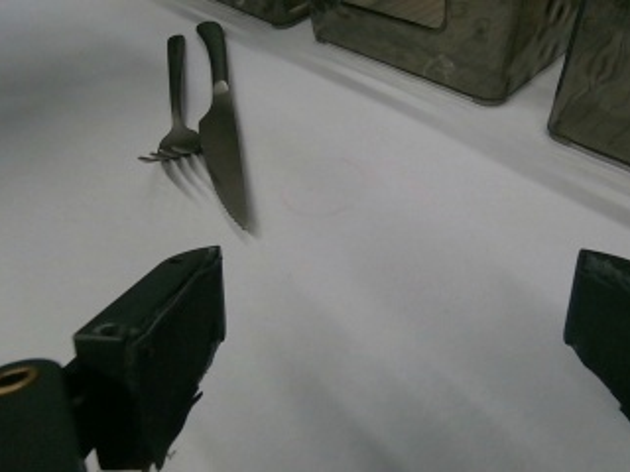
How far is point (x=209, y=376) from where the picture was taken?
Approx. 14.6cm.
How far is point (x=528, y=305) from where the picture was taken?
Approx. 14.1cm.
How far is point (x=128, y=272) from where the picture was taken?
Approx. 18.4cm.
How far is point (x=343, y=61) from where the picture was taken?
Approx. 27.0cm.
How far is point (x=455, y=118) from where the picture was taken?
Approx. 21.4cm.
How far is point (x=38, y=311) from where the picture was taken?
Approx. 17.9cm.
